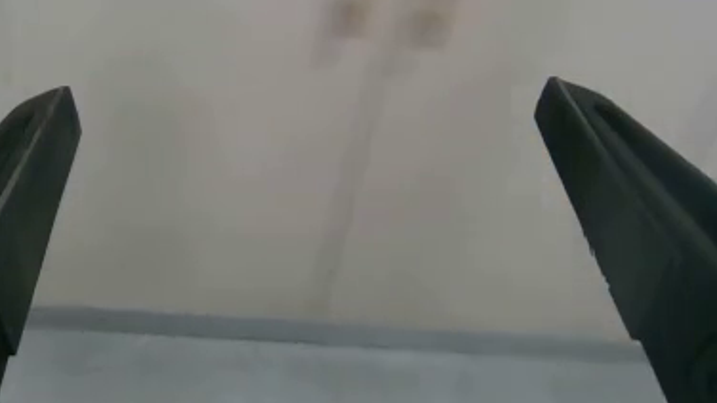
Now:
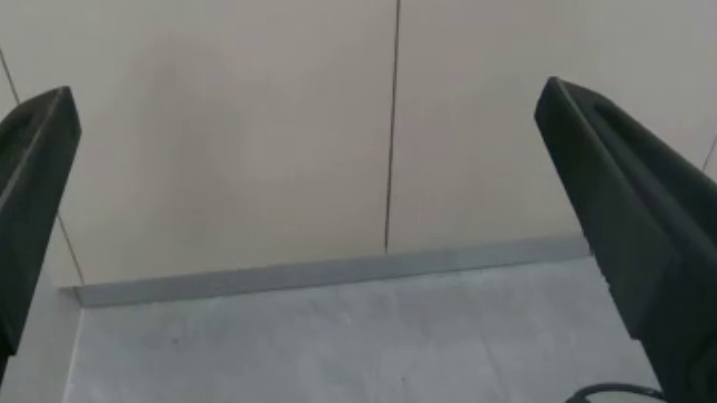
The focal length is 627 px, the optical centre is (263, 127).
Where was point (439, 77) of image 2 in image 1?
[392, 175]
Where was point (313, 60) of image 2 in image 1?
[284, 140]
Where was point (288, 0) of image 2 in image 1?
[273, 86]
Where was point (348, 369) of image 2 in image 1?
out of view
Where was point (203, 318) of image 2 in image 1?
[130, 352]
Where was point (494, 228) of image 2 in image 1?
[415, 314]
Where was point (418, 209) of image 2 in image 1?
[351, 286]
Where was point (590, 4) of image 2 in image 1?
[531, 138]
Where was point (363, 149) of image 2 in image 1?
[312, 225]
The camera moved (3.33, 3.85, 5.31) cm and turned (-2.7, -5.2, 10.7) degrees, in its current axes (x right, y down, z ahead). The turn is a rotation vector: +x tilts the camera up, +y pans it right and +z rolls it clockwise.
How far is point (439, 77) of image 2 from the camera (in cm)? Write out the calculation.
Match in image 1: (392, 175)
Lens distortion: small
Corrected for the turn = (392, 175) rotated by (2.7, 5.2, -10.7) degrees = (456, 116)
Shift in y = 116 − 77 = 39 px
Pixels from centre = 116 − 127 = -11 px
Depth = (focal length × move down − pixels from centre × move ahead) ÷ shift = (627 × 3.85 − (-11) × 5.31) ÷ 39 = (2413.95 − (-58.41)) ÷ 39 = 2472.36 ÷ 39 = 63.4 cm
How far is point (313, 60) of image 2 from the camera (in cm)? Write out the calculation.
Match in image 1: (284, 140)
Lens distortion: small
Corrected for the turn = (284, 140) rotated by (2.7, 5.2, -10.7) degrees = (340, 101)
Shift in y = 101 − 60 = 41 px
Pixels from centre = 101 − 127 = -26 px
Depth = (focal length × move down − pixels from centre × move ahead) ÷ shift = (627 × 3.85 − (-26) × 5.31) ÷ 41 = (2413.95 − (-138.06)) ÷ 41 = 2552.01 ÷ 41 = 62.2 cm
